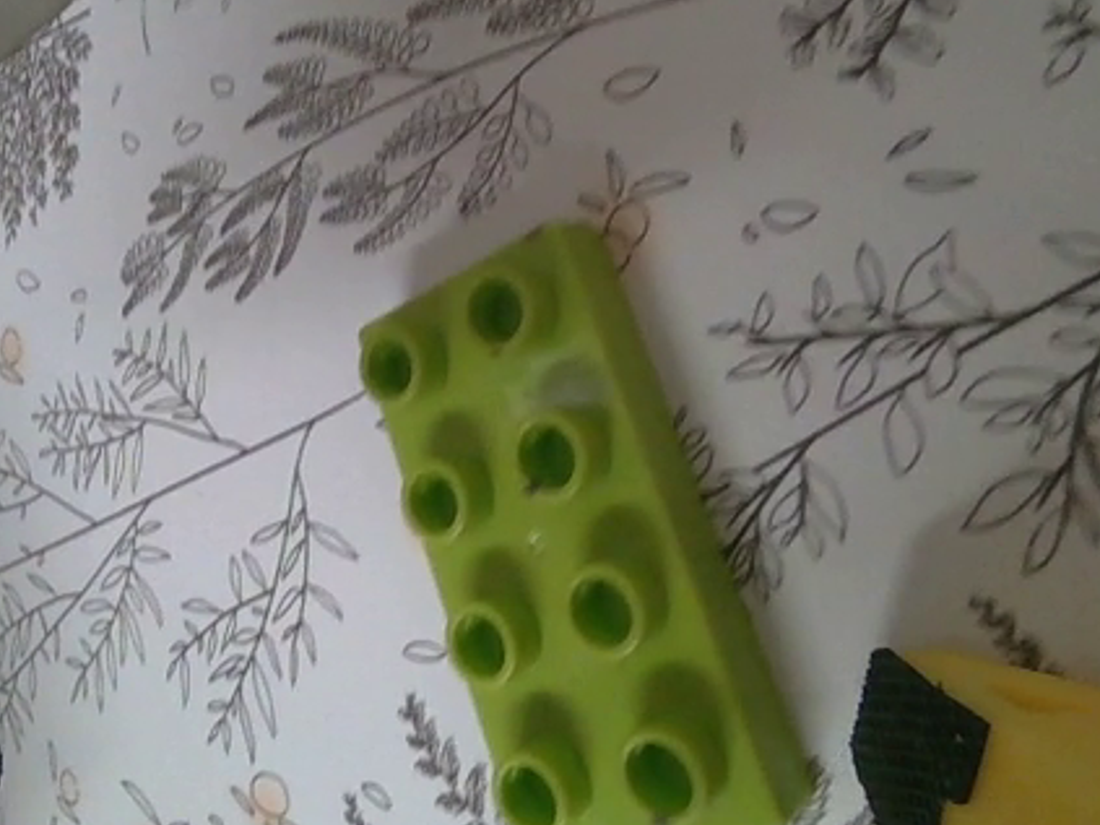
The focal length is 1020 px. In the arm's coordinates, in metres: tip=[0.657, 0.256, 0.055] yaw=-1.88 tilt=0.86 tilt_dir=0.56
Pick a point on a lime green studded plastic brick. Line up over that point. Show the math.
Lime green studded plastic brick: pixel (583, 540)
Going straight down, the gripper lands at: (539, 661)
Offset right in the image ≈ 0.005 m
Offset up in the image ≈ 0.013 m
Image right, in the arm's axes = (cos(yaw), sin(yaw)) = (cos(-1.88), sin(-1.88)) = (-0.304, -0.953)
Image up, in the arm's axes = (-sin(yaw), cos(yaw)) = (0.953, -0.304)
Move = offset right · image right + offset up · image up = 0.005 · (-0.304, -0.953) + 0.013 · (0.953, -0.304) = (0.011, -0.009) m
New position = tip + move = (0.657, 0.256) + (0.011, -0.009) = (0.668, 0.247) m
Distance to move = √(0.011² + (-0.009)²) = 0.014 m
Lined up before the move (within 0.02 m)? 0.014 < 0.02, so yes
